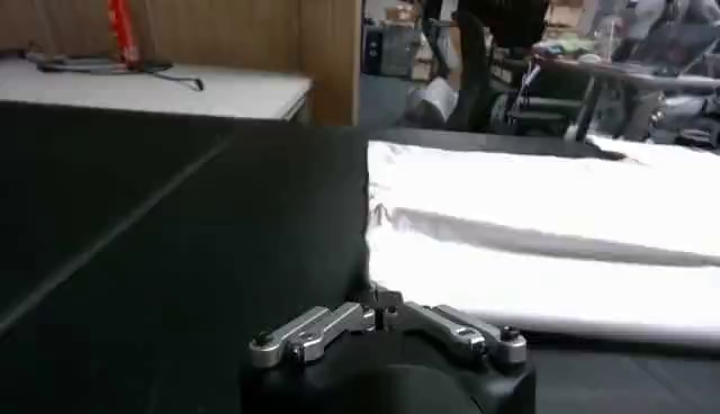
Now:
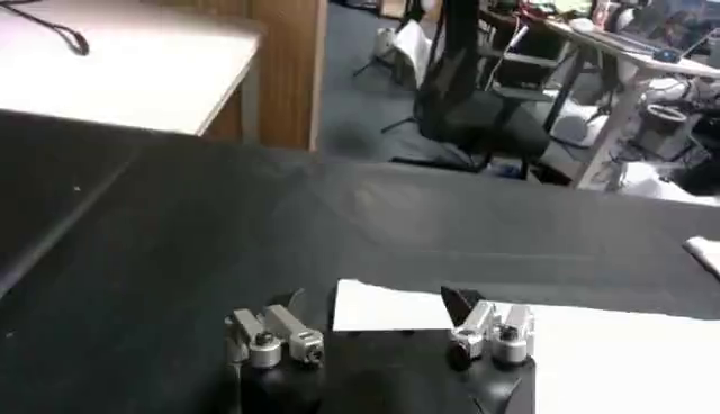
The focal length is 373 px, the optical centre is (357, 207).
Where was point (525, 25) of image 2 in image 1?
[538, 66]
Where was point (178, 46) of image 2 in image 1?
[256, 86]
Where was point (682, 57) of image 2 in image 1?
[682, 73]
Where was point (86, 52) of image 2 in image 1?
[202, 89]
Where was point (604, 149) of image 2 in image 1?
hidden
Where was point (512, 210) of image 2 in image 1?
[492, 145]
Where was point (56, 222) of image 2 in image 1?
[214, 148]
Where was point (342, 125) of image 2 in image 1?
hidden
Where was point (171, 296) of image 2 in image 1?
[281, 170]
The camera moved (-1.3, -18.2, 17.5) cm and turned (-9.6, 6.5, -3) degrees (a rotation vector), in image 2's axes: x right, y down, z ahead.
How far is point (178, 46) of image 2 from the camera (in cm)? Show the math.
In image 1: (256, 86)
Lens distortion: small
With the camera's turn undone = (256, 86) rotated by (9.6, -6.5, 3) degrees = (208, -1)
Parallax in y = -1 - 46 = -47 px
Pixels from centre = -1 - 207 = -208 px
Depth = (focal length * move down - pixels from centre * move ahead) / parallax = (373 * (-18.2) - (-208) * 17.5) / (-47) = (-6788.6 - (-3640)) / (-47) = -3148.6 / (-47) = 67.0 cm
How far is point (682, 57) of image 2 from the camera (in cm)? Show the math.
In image 1: (682, 73)
Lens distortion: small
With the camera's turn undone = (682, 73) rotated by (9.6, -6.5, 3) degrees = (641, 30)
Parallax in x = 641 - 682 = -41 px
Pixels from centre = 641 - 357 = 284 px
Depth = (focal length * move right - pixels from centre * move ahead) / parallax = (373 * (-1.3) - 284 * 17.5) / (-41) = (-484.9 - 4970) / (-41) = -5454.9 / (-41) = 133.0 cm
